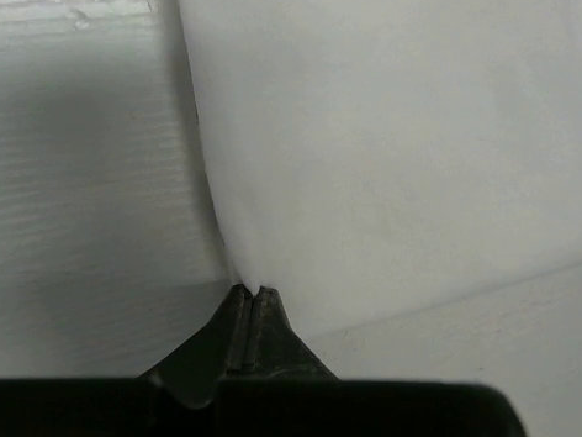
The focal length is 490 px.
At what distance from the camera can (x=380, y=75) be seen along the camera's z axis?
0.479ft

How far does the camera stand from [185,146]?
131 mm

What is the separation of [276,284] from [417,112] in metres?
0.070

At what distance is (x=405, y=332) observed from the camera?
0.184 m

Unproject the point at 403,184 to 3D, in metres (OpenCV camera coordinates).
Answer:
(0.037, -0.011, 0.162)

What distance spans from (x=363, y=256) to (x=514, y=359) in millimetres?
106

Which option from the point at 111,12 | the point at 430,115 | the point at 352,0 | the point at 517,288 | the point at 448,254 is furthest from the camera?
the point at 517,288

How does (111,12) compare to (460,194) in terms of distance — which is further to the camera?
(460,194)

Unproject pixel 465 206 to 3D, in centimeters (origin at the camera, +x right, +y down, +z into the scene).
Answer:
(6.2, -0.4, 17.6)

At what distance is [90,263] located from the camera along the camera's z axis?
0.426 ft

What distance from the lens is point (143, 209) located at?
0.431 ft

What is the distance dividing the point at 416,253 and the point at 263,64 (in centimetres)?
8.6

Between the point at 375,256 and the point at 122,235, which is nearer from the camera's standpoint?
the point at 122,235

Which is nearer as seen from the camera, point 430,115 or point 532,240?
point 430,115

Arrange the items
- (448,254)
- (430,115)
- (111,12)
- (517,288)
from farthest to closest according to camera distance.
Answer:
(517,288) > (448,254) > (430,115) > (111,12)

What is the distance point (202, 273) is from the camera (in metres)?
0.144

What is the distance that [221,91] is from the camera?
0.129 metres

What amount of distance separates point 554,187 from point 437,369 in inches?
3.37

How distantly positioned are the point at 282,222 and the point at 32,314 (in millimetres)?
75

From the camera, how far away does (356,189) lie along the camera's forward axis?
0.155 m

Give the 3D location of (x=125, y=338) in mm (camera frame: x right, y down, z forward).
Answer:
(-49, 36, 140)

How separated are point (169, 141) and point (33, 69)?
1.39 inches

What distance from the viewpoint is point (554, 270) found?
0.683ft
